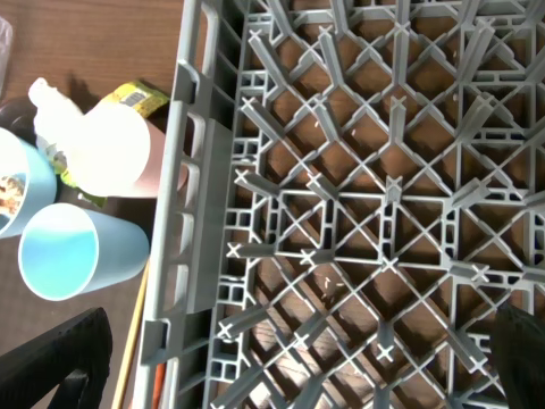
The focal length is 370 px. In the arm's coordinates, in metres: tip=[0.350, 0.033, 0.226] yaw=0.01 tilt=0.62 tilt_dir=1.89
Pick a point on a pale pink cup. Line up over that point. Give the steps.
Pale pink cup: at (115, 157)
Going straight down, the gripper lands at: (362, 286)
Error right in the picture: about -0.188 m
Error up in the picture: about 0.102 m
Picture right, in the arm's axes = (cos(yaw), sin(yaw)) = (cos(0.01), sin(0.01)) = (1.000, 0.010)
Picture up, in the arm's axes = (-sin(yaw), cos(yaw)) = (-0.010, 1.000)
Move = error right * picture right + error up * picture up = -0.188 * (1.000, 0.010) + 0.102 * (-0.010, 1.000) = (-0.189, 0.100) m
Goal = tip + move = (0.350, 0.033) + (-0.189, 0.100) = (0.161, 0.133) m
Distance to move = sqrt((-0.189)^2 + 0.100^2) = 0.214 m
Lined up before the move (within 0.02 m)? 0.214 >= 0.02, so no
